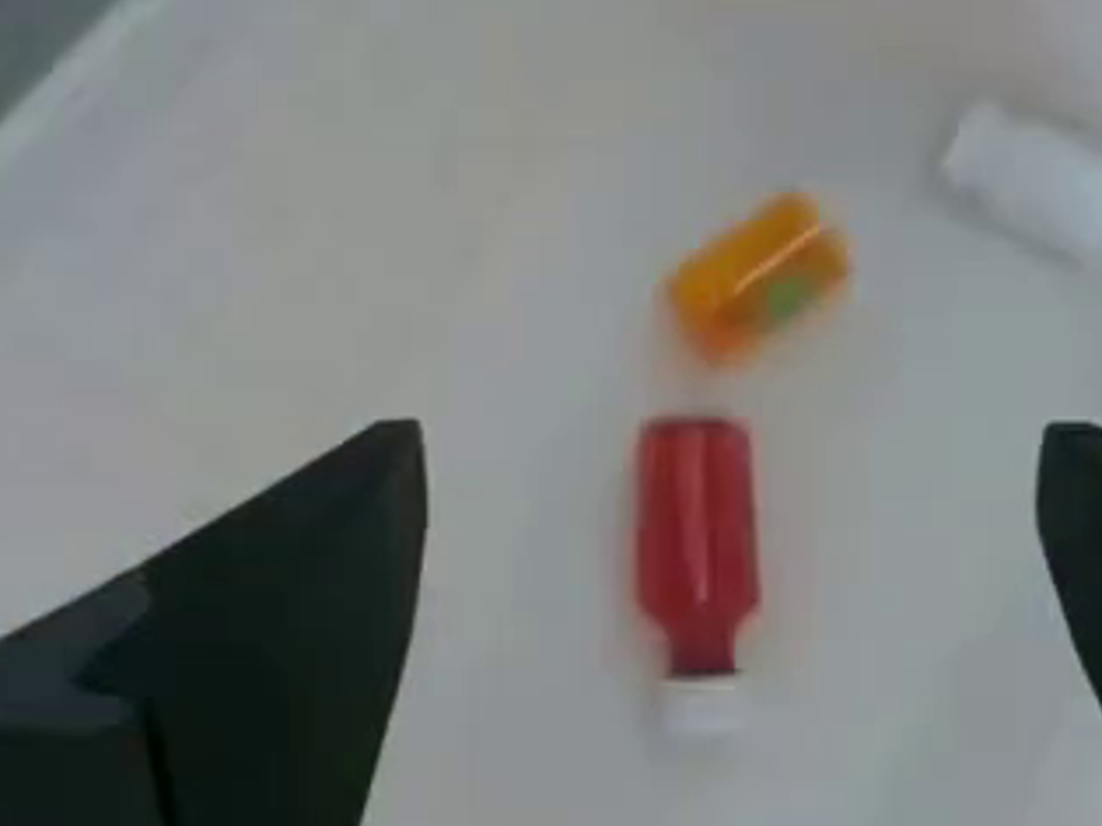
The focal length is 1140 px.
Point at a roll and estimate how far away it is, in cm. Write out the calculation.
Location: (1040, 183)
Edge pixels: (1011, 237), (1064, 130)
Size in the image = √((1064 − 1011)² + (237 − 130)²) = 119 px
Actual size ≈ 4.8 cm
Distance from the camera = focal length × actual size ÷ size in the image = 1140 × 4.8 ÷ 119 = 46.0 cm
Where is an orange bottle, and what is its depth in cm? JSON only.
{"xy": [753, 271], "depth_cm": 43.4}
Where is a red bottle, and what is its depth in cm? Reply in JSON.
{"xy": [690, 547], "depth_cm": 39.9}
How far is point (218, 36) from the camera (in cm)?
28.4
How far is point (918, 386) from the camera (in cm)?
44.5
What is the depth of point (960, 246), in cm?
46.8
